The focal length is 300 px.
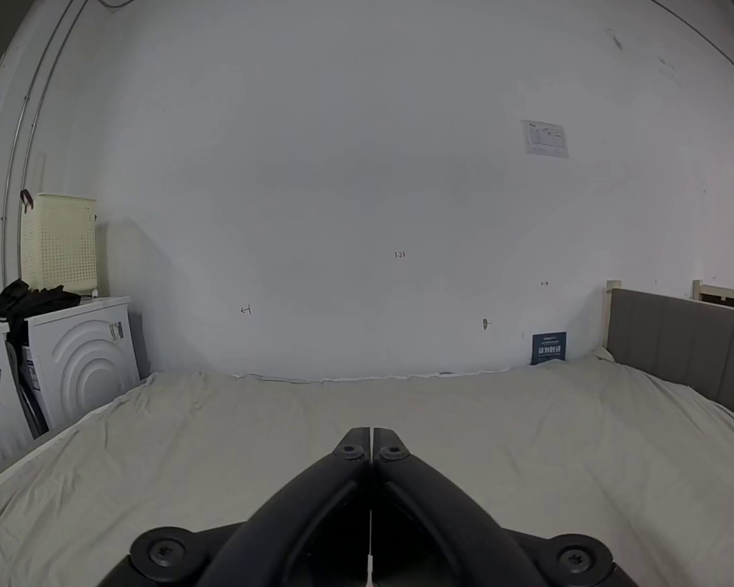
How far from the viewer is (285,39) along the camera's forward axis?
1032 millimetres

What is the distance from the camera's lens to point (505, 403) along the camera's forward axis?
2.590ft

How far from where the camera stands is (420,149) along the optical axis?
1.080m

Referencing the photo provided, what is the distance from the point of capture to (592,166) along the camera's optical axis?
104.1 cm

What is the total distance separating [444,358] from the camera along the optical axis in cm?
116.1

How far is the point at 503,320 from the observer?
113.7 centimetres

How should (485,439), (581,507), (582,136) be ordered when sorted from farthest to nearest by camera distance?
(582,136) > (485,439) > (581,507)

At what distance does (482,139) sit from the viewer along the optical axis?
1.063 m

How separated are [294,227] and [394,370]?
69.3cm

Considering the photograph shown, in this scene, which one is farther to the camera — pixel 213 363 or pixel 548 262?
pixel 213 363

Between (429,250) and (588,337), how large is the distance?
2.813 feet

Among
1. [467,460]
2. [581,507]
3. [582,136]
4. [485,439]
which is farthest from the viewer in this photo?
[582,136]

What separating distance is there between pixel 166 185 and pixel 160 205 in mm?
99

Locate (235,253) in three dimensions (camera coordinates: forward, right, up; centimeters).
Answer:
(116.5, -54.5, 16.9)

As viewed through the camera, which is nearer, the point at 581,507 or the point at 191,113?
the point at 581,507

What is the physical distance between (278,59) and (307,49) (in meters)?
0.138

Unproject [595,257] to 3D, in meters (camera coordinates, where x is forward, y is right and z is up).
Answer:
(1.086, 1.025, 0.166)

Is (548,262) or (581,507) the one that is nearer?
(581,507)

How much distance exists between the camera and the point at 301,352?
119.1 centimetres

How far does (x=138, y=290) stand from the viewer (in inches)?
48.07

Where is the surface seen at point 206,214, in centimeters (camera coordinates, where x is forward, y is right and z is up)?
(115.3, -69.3, 34.4)

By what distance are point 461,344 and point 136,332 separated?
5.156 feet

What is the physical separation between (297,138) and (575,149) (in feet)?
4.014
